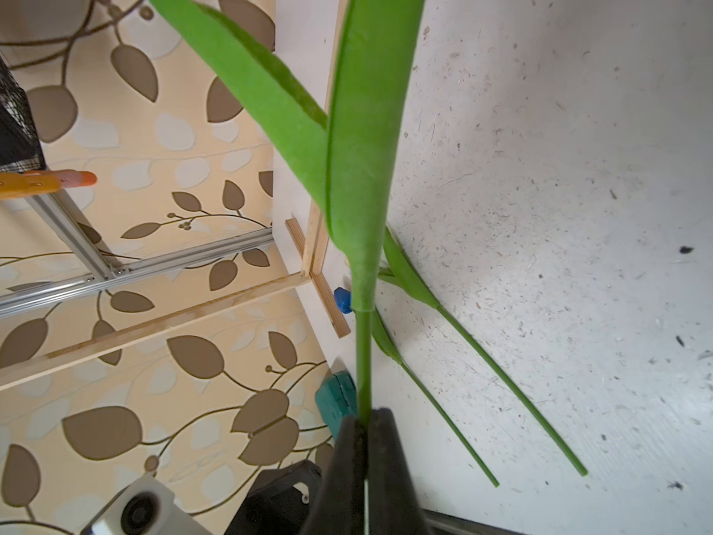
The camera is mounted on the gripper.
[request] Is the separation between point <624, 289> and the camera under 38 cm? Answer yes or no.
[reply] yes
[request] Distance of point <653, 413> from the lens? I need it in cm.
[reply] 17.4
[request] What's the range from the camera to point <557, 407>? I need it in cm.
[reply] 22.8
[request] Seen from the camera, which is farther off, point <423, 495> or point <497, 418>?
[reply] point <423, 495>
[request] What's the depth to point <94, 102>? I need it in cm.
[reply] 46.4
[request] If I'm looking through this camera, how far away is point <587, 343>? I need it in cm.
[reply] 19.5
